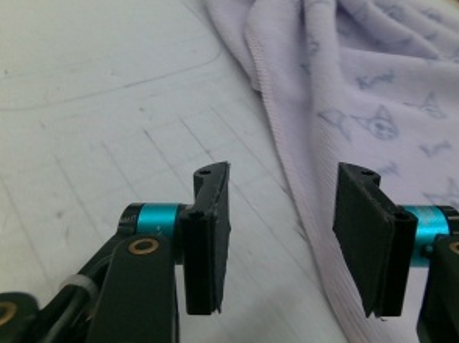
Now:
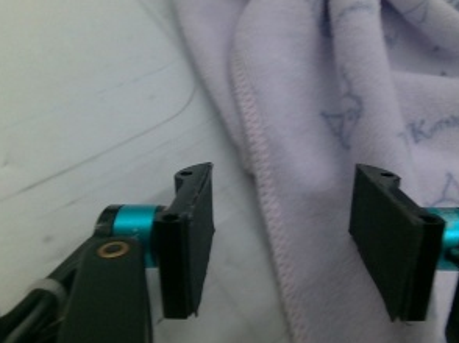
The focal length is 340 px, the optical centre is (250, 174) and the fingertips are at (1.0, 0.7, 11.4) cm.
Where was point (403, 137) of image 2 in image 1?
[353, 86]
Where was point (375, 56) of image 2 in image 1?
[330, 32]
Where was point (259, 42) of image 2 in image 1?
[263, 21]
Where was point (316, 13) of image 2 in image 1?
[297, 9]
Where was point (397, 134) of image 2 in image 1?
[348, 81]
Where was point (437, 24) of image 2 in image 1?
[375, 22]
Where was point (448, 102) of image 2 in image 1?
[381, 65]
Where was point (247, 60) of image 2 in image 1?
[255, 28]
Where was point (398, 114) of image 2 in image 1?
[349, 70]
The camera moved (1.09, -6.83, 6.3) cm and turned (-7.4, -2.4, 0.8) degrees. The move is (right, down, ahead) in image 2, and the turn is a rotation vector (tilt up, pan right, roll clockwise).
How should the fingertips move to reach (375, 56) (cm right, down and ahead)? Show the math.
Same point in image 1: (330, 32)
Lens distortion: small
With the camera's turn undone = (330, 32) rotated by (7.4, 2.4, -0.8) degrees = (349, -26)
Parallax in y = -26 - 56 = -82 px
Pixels from centre = -26 - 174 = -200 px
Depth = (focal length * move down - pixels from centre * move ahead) / parallax = (340 * (-6.83) - (-200) * 6.3) / (-82) = (-2322.2 - (-1260)) / (-82) = -1062.2 / (-82) = 13.0 cm
Right of the camera = (x - centre x) * depth / focal length = (375 - 250) * 13.0 / 340 = 4.8 cm
Down from the camera = (y - centre y) * depth / focal length = (56 - 174) * 13.0 / 340 = -4.5 cm
Offset = (right, down, depth) - fingertips = (4.8, -4.5, 13.0) - (1.0, 0.7, 11.4) = (3.8, -5.2, 1.6) cm
Between the fingers? no
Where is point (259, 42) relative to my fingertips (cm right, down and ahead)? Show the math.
Same point in image 1: (263, 21)
Lens distortion: small
With the camera's turn undone = (263, 21) rotated by (7.4, 2.4, -0.8) degrees = (276, -36)
Parallax in y = -36 - 42 = -78 px
Pixels from centre = -36 - 174 = -210 px
Depth = (focal length * move down - pixels from centre * move ahead) / parallax = (340 * (-6.83) - (-210) * 6.3) / (-78) = (-2322.2 - (-1323)) / (-78) = -999.2 / (-78) = 12.8 cm
Right of the camera = (x - centre x) * depth / focal length = (259 - 250) * 12.8 / 340 = 0.3 cm
Down from the camera = (y - centre y) * depth / focal length = (42 - 174) * 12.8 / 340 = -5.0 cm
Offset = (right, down, depth) - fingertips = (0.3, -5.0, 12.8) - (1.0, 0.7, 11.4) = (-0.7, -5.7, 1.4) cm
Between the fingers? no
